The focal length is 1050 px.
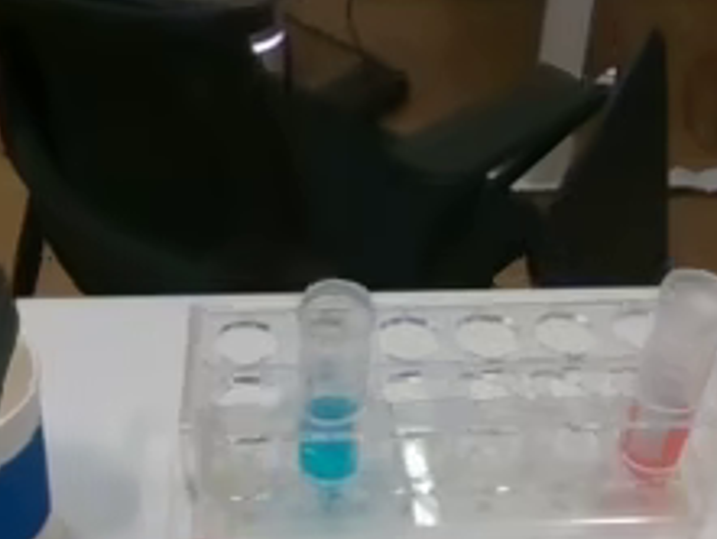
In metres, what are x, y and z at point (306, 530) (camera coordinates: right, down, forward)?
(-0.024, 0.118, 0.468)

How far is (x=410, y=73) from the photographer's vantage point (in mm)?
2314

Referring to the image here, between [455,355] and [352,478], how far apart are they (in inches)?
4.82

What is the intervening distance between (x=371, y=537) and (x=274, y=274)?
0.416 m

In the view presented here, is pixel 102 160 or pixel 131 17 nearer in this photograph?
pixel 131 17

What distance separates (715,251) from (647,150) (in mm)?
897

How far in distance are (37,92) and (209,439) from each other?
0.656 m

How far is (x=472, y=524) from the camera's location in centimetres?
47.4

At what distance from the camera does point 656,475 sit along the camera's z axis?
0.466 m

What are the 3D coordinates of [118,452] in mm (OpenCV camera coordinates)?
(-117, 89, 503)

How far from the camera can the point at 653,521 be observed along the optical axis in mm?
477

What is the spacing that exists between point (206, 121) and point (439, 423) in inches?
15.26

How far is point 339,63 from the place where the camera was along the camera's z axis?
2324 mm

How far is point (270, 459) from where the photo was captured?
1.606ft

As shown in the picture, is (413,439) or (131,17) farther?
(131,17)

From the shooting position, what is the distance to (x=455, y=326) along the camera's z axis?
1.894 ft

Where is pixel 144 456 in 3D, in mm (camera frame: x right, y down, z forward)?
(-104, 91, 502)

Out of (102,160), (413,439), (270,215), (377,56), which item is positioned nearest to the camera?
(413,439)

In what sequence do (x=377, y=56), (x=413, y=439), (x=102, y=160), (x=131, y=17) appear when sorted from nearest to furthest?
(x=413, y=439) → (x=131, y=17) → (x=102, y=160) → (x=377, y=56)

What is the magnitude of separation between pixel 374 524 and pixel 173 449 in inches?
4.22

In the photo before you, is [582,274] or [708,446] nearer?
[708,446]

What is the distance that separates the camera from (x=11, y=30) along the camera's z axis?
0.974 metres

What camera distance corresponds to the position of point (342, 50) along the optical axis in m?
2.363
